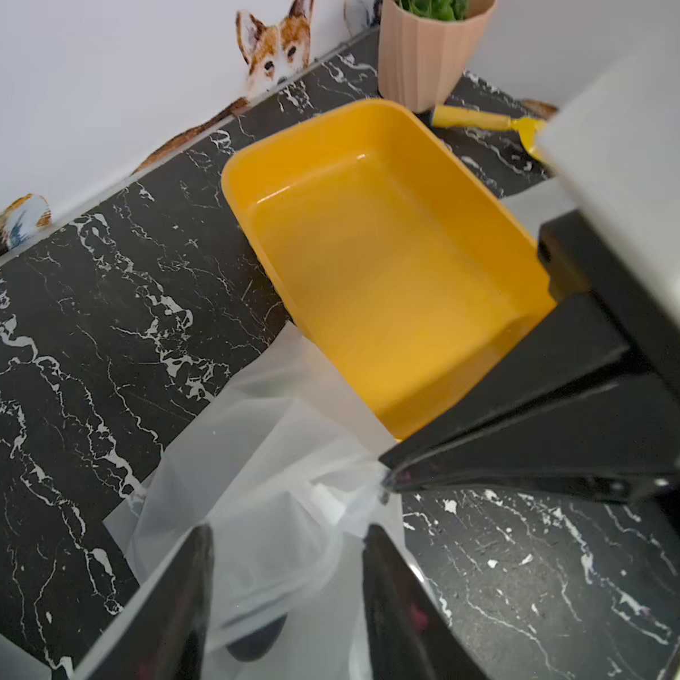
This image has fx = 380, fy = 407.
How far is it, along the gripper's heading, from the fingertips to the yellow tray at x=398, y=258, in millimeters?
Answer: 370 mm
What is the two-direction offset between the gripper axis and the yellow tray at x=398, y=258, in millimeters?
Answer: Right: 127 mm; down: 42 mm
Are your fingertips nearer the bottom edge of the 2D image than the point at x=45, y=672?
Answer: No
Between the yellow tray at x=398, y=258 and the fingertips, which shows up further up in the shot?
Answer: The yellow tray at x=398, y=258
